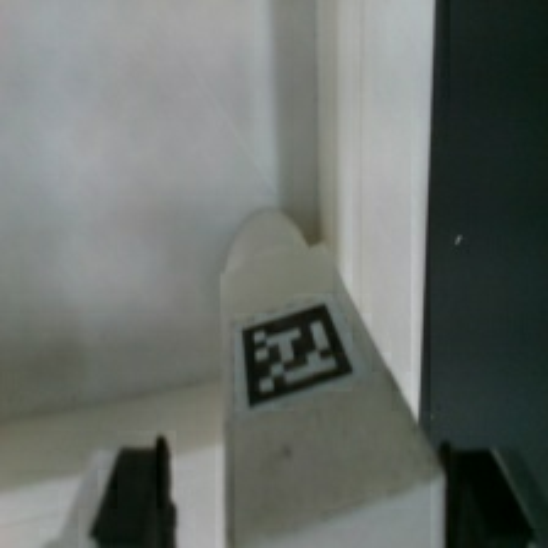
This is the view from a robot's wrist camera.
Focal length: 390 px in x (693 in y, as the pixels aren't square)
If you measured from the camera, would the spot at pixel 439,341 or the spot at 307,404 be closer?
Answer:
The spot at 307,404 is closest.
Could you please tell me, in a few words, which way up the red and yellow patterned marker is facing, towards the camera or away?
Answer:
Towards it, but it's black and white.
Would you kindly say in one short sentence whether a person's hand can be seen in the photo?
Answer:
No, there is no person's hand in view.
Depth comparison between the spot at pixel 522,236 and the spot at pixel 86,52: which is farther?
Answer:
The spot at pixel 522,236, by depth.
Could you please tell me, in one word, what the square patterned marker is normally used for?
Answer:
Tracking
